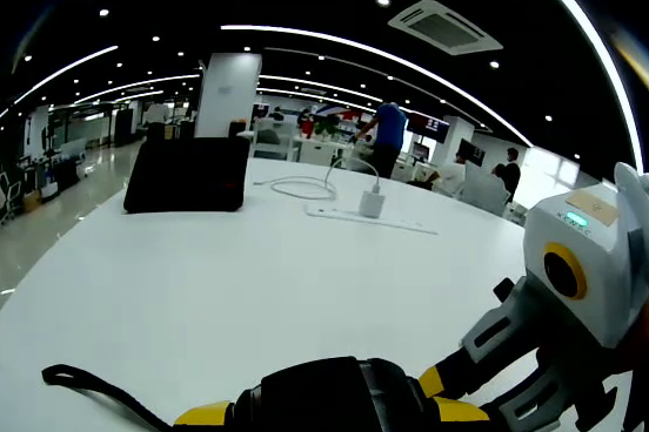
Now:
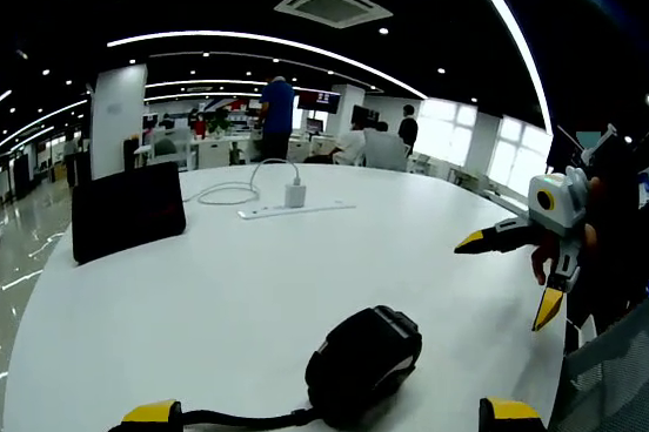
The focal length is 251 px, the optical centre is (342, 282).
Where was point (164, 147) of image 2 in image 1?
[267, 136]
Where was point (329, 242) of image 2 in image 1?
[388, 261]
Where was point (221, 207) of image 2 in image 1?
[291, 198]
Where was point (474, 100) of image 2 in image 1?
[577, 156]
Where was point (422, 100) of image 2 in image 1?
[528, 147]
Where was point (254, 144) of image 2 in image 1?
[359, 157]
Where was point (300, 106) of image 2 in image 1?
[409, 128]
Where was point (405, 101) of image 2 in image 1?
[510, 145]
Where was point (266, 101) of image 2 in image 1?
[376, 117]
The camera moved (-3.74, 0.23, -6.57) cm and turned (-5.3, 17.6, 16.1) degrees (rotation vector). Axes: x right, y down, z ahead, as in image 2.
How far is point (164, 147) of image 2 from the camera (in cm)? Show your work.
In image 1: (267, 136)
Lens distortion: too large to triangulate
Depth ≈ 195.1 cm
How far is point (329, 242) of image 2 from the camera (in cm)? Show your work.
In image 1: (388, 261)
Lens distortion: small
With the camera's turn undone = (388, 261) rotated by (5.3, -17.6, -16.1) degrees = (300, 236)
Shift in x = 300 − 329 = -29 px
Pixels from centre = 300 − 342 = -42 px
Depth = (focal length × move right − pixels from centre × move ahead) / shift = (251 × (-3.74) − (-42) × (-6.57)) / (-29) = (-938.74 − 275.94) / (-29) = -1214.68 / (-29) = 41.9 cm
